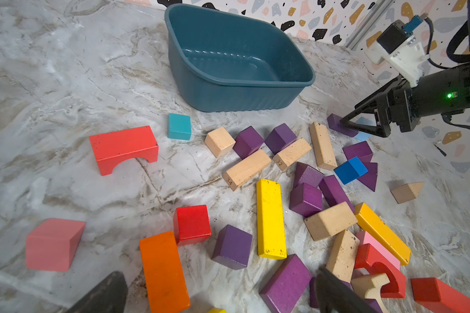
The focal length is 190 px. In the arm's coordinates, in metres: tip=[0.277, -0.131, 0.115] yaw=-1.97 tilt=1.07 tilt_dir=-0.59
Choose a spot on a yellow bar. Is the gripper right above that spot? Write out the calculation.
Yellow bar: pixel (270, 217)
Going straight down, the gripper lands at: (186, 288)
Offset right in the picture ≈ 0.089 m
Offset up in the picture ≈ 0.066 m
Picture right, in the arm's axes = (cos(yaw), sin(yaw)) = (cos(-1.97), sin(-1.97)) = (-0.389, -0.921)
Picture up, in the arm's axes = (-sin(yaw), cos(yaw)) = (0.921, -0.389)
Move = offset right × picture right + offset up × picture up = 0.089 × (-0.389, -0.921) + 0.066 × (0.921, -0.389) = (0.026, -0.108) m
Target = tip + move = (0.277, -0.131) + (0.026, -0.108) = (0.303, -0.239) m
Distance to move = √(0.026² + (-0.108)²) = 0.111 m
Lined up (within 0.02 m)? 0.111 ≥ 0.02, so no
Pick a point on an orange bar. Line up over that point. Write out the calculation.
Orange bar: pixel (163, 274)
Going straight down, the gripper lands at: (186, 288)
Offset right in the picture ≈ -0.025 m
Offset up in the picture ≈ 0.007 m
Picture right, in the arm's axes = (cos(yaw), sin(yaw)) = (cos(-1.97), sin(-1.97)) = (-0.389, -0.921)
Picture up, in the arm's axes = (-sin(yaw), cos(yaw)) = (0.921, -0.389)
Move = offset right × picture right + offset up × picture up = -0.025 × (-0.389, -0.921) + 0.007 × (0.921, -0.389) = (0.016, 0.020) m
Target = tip + move = (0.277, -0.131) + (0.016, 0.020) = (0.293, -0.111) m
Distance to move = √(0.016² + 0.020²) = 0.026 m
Lined up before moving (within 0.02 m)? 0.026 ≥ 0.02, so no
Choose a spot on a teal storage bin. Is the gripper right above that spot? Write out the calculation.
Teal storage bin: pixel (231, 96)
Going straight down, the gripper lands at: (186, 288)
Offset right in the picture ≈ 0.035 m
Offset up in the picture ≈ 0.213 m
Picture right, in the arm's axes = (cos(yaw), sin(yaw)) = (cos(-1.97), sin(-1.97)) = (-0.389, -0.921)
Picture up, in the arm's axes = (-sin(yaw), cos(yaw)) = (0.921, -0.389)
Move = offset right × picture right + offset up × picture up = 0.035 × (-0.389, -0.921) + 0.213 × (0.921, -0.389) = (0.183, -0.115) m
Target = tip + move = (0.277, -0.131) + (0.183, -0.115) = (0.460, -0.246) m
Distance to move = √(0.183² + (-0.115)²) = 0.216 m
Lined up (within 0.02 m)? 0.216 ≥ 0.02, so no
